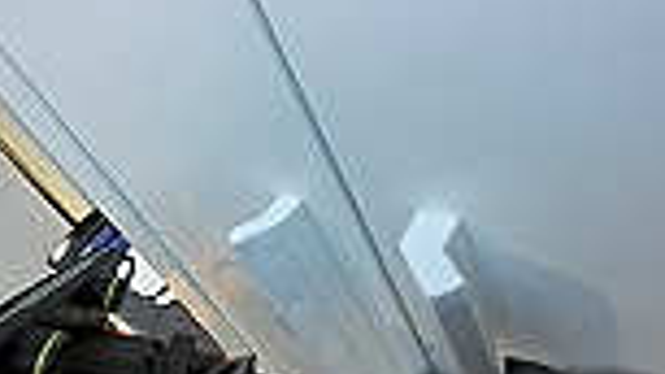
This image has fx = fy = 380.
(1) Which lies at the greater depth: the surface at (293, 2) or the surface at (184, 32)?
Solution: surface at (184, 32)
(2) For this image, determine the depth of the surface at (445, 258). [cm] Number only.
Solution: 10.4
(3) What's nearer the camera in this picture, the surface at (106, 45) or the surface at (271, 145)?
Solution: surface at (271, 145)
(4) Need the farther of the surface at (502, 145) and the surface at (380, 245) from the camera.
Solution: surface at (380, 245)
